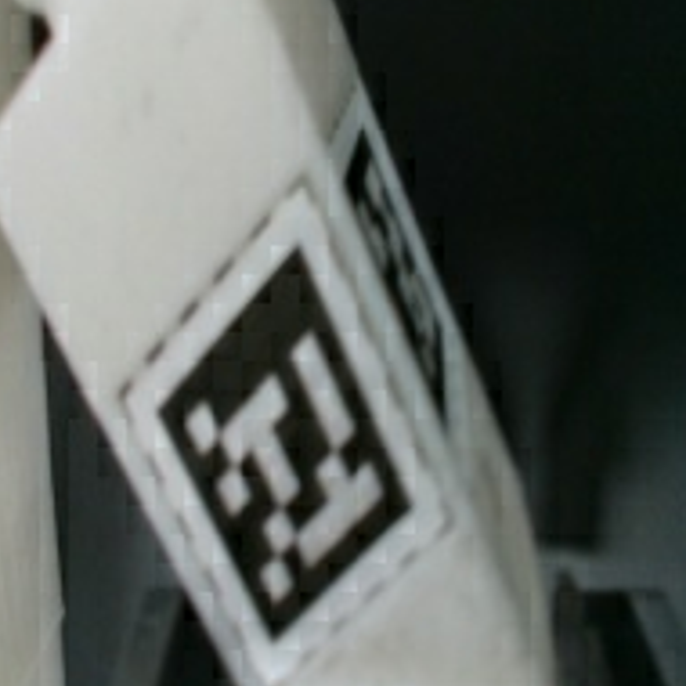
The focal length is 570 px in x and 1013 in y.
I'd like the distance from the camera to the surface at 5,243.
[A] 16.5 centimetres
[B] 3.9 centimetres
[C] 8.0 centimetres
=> C
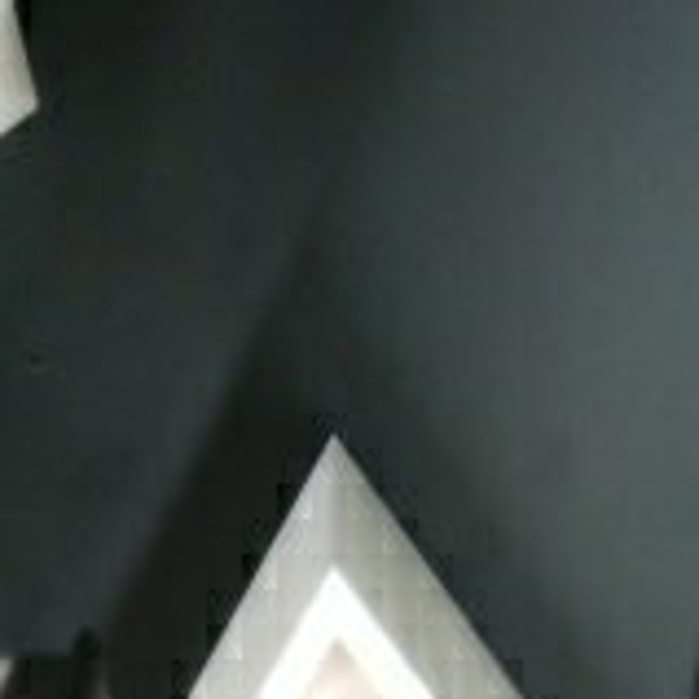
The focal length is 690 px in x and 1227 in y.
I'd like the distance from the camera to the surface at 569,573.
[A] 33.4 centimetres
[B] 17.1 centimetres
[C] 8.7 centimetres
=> B
